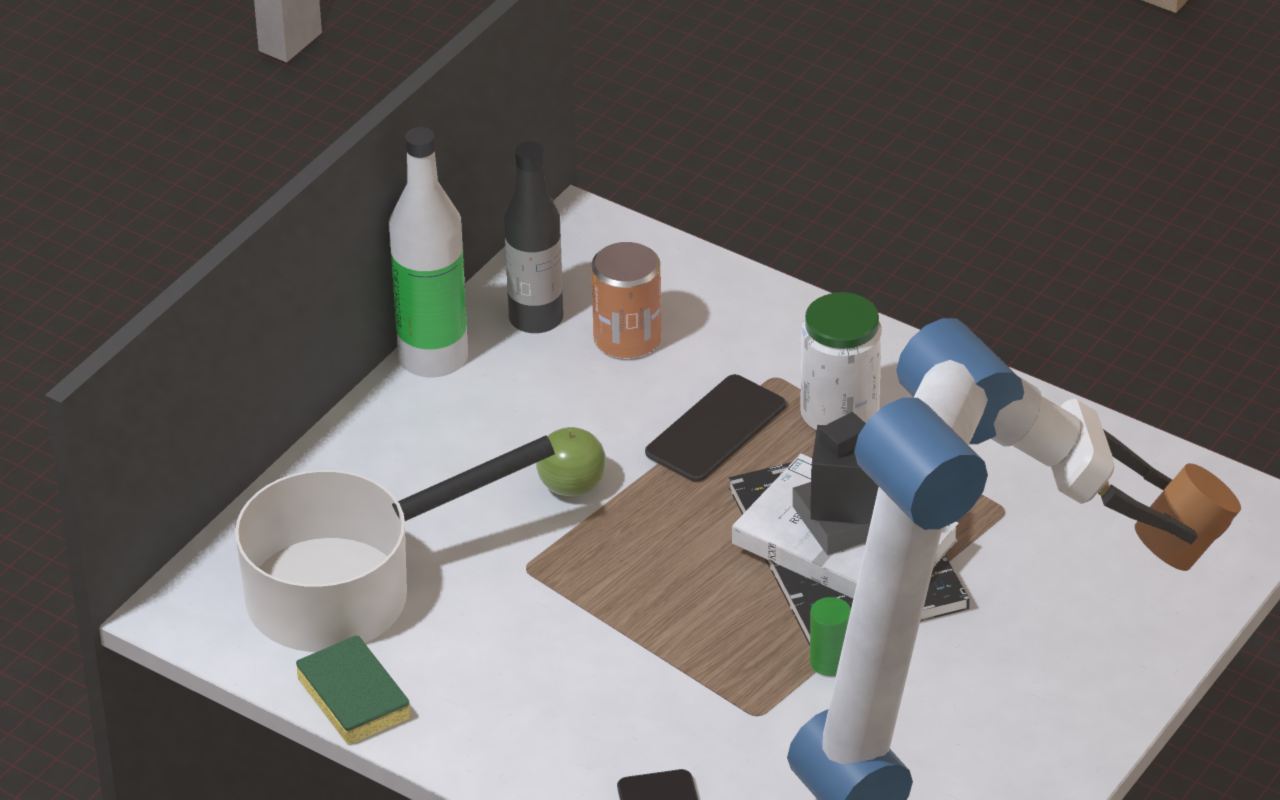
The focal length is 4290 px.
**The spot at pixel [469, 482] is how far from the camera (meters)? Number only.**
4.34

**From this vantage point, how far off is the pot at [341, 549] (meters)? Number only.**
4.41

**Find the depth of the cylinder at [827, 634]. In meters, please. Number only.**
4.23

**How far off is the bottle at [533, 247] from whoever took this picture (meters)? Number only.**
4.58

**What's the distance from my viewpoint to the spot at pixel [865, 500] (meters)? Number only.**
4.31

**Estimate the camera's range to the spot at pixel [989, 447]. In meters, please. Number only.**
4.52

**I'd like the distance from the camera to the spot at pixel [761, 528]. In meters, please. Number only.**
4.37

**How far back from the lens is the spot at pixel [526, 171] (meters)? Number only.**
4.53

